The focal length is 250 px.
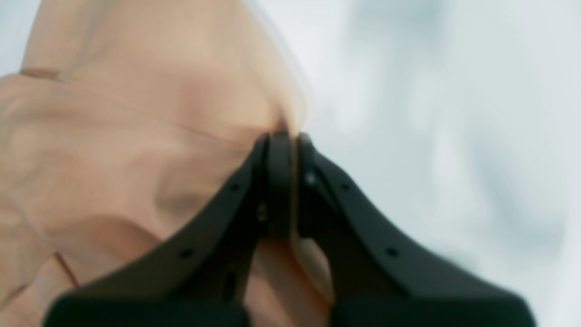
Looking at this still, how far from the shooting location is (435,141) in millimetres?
125

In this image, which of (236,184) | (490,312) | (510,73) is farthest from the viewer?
(510,73)

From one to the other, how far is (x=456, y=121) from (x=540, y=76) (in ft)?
0.141

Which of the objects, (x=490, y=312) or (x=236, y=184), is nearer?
(x=490, y=312)

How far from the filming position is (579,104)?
0.368ft

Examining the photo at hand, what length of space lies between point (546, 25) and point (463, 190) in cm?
9.0

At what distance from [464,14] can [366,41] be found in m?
0.049

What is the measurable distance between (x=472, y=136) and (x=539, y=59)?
4.8 centimetres

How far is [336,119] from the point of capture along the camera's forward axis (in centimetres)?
13.7

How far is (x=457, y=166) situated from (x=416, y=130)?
0.087 ft

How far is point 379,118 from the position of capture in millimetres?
132

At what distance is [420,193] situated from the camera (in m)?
0.125

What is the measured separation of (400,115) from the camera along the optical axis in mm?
130

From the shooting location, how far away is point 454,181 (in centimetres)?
12.2

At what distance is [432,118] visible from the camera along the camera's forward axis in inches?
4.95

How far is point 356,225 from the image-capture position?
67 mm

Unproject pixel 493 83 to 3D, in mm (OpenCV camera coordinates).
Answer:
(99, -39, 121)

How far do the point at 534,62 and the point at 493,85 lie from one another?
0.021 metres

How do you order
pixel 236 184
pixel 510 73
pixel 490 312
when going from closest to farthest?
pixel 490 312, pixel 236 184, pixel 510 73

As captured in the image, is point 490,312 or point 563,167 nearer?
point 490,312

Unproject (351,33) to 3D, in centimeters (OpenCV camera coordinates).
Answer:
(3.3, -7.3, 13.8)

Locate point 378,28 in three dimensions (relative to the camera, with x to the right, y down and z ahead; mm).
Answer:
(48, -74, 135)

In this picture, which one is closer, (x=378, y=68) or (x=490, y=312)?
(x=490, y=312)
